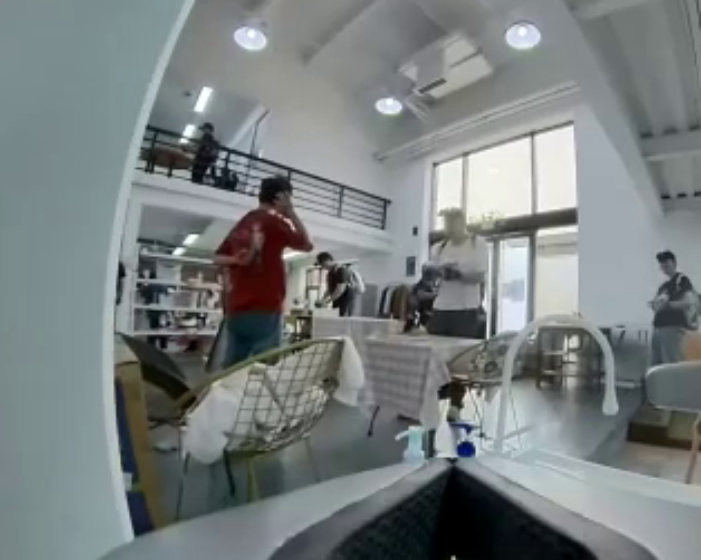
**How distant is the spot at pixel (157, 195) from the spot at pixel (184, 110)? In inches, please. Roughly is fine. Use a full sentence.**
A straight line from the spot at pixel (184, 110) to the spot at pixel (157, 195) would be 56 inches long.

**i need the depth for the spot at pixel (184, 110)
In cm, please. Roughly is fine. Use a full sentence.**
From where the picture was taken, the spot at pixel (184, 110) is about 510 centimeters away.

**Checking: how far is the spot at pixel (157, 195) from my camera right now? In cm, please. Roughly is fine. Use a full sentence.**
The camera is separated from the spot at pixel (157, 195) by 492 centimeters.

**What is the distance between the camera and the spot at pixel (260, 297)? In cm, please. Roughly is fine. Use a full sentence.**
From the lens, the spot at pixel (260, 297) is about 191 centimeters away.

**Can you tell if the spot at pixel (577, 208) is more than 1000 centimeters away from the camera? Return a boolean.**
False

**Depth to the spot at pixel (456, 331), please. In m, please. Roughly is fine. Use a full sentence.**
Looking through the camera, the spot at pixel (456, 331) is about 2.20 meters away.

